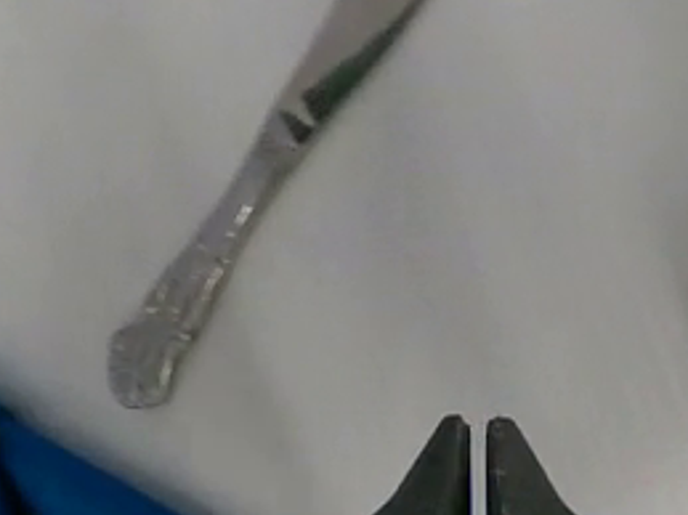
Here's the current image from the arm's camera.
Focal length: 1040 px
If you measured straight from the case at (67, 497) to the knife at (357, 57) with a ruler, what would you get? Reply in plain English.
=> The vector from the case at (67, 497) to the knife at (357, 57) has a length of 169 millimetres.
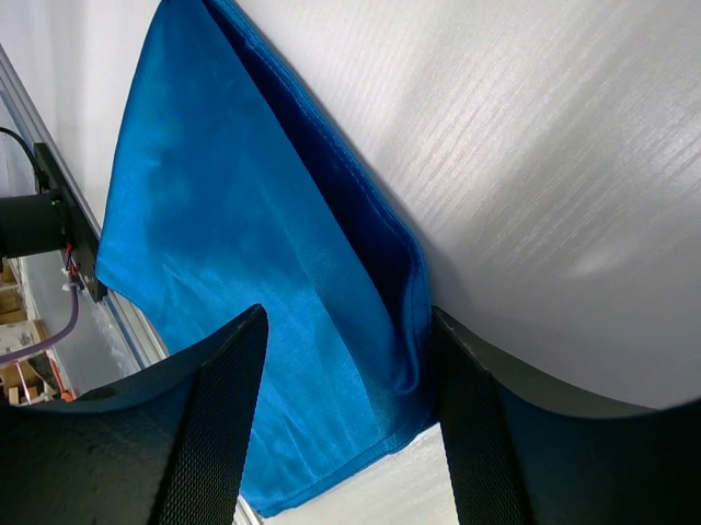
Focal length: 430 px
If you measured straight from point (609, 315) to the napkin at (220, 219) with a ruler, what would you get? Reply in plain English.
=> The vector from point (609, 315) to the napkin at (220, 219) has a length of 184 millimetres.
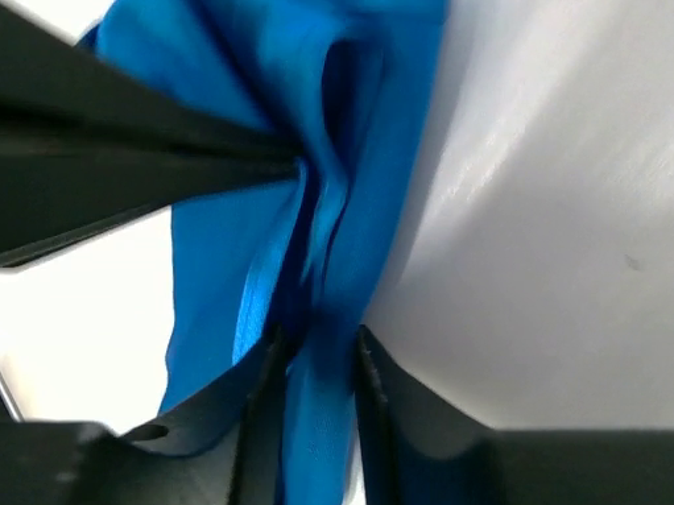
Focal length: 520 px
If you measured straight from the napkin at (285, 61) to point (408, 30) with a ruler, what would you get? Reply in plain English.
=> The vector from the napkin at (285, 61) to point (408, 30) has a length of 28 millimetres.
